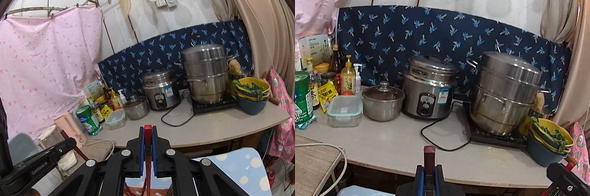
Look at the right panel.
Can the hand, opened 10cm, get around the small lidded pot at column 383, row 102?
no
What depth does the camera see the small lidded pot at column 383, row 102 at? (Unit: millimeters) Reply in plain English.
The small lidded pot at column 383, row 102 lies at roughly 688mm from the camera.
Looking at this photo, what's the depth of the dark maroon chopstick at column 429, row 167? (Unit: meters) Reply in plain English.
The dark maroon chopstick at column 429, row 167 sits 0.111m from the camera.
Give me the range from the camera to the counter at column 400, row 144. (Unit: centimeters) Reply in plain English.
In this image, the depth of the counter at column 400, row 144 is roughly 62.6cm.
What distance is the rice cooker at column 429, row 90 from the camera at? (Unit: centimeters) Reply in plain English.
Looking through the camera, the rice cooker at column 429, row 90 is about 71.7cm away.
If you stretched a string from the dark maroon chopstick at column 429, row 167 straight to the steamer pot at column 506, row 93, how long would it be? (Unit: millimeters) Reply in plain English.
Straight-line distance, the dark maroon chopstick at column 429, row 167 to the steamer pot at column 506, row 93: 595mm.
